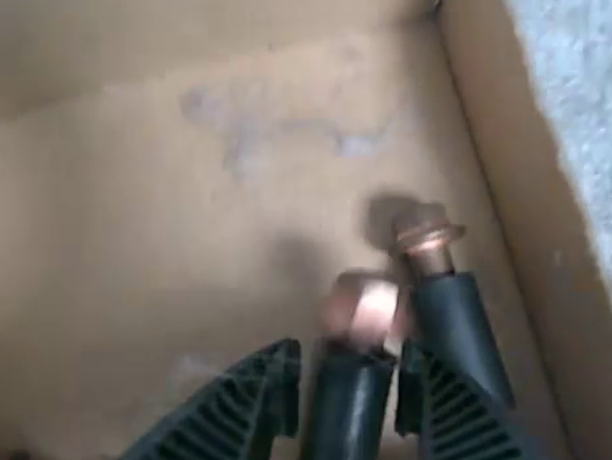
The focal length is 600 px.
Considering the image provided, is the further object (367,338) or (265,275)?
(265,275)

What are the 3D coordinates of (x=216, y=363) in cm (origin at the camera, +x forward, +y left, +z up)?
(16.2, 2.4, -3.6)

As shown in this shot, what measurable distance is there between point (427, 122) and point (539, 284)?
0.06 m

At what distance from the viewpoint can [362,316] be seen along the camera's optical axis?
125mm

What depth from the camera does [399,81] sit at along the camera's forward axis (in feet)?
0.59

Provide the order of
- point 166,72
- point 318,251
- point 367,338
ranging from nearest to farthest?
point 367,338 < point 318,251 < point 166,72

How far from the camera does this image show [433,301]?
5.79 inches

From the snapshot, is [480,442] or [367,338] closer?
[480,442]

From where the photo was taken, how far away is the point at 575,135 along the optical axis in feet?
0.56

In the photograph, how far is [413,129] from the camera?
6.94 inches

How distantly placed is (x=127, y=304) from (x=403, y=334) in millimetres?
76

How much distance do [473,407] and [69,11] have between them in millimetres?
136

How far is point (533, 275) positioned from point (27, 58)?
0.481 feet

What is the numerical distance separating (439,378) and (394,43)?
0.12 metres

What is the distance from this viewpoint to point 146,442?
0.09m

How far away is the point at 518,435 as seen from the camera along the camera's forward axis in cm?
9.2

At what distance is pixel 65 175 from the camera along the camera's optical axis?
181 millimetres

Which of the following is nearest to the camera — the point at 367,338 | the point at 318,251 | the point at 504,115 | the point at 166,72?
the point at 367,338

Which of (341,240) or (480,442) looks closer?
(480,442)

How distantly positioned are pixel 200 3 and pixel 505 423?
132mm

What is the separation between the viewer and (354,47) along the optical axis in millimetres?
186

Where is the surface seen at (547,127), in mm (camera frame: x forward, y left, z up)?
(123, -51, 21)

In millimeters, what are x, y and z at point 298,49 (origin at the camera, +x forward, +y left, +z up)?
(188, 2, 56)
